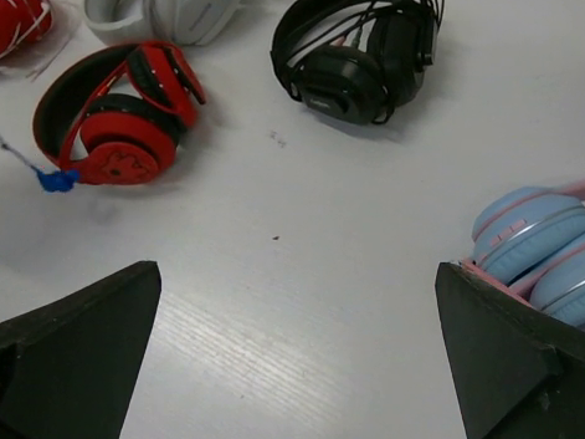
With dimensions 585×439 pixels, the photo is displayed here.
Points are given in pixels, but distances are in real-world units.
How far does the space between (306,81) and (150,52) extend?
14.7 centimetres

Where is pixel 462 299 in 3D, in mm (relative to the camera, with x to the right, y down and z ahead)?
(43, 20, 122)

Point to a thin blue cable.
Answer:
(57, 180)

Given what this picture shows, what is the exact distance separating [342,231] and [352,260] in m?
0.029

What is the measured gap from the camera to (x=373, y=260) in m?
0.416

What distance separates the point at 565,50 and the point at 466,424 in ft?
1.577

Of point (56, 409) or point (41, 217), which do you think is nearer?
point (56, 409)

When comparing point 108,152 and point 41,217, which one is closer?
point 108,152

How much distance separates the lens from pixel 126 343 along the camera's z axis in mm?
126

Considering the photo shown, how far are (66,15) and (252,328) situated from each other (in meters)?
0.500

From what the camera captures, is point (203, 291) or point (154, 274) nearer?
point (154, 274)

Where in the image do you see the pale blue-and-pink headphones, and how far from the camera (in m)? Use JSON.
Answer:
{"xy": [564, 259], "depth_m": 0.318}

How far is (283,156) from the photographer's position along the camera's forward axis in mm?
481

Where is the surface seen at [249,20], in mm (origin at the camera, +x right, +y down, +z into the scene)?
(-51, -236, 576)

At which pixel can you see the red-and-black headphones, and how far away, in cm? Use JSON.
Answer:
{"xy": [117, 122], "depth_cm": 43.0}

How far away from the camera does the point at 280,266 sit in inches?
16.91

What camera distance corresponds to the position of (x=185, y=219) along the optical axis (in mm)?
469

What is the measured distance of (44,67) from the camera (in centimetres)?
60.3

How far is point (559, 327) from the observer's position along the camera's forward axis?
3.60 inches

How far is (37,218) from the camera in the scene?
1.647ft
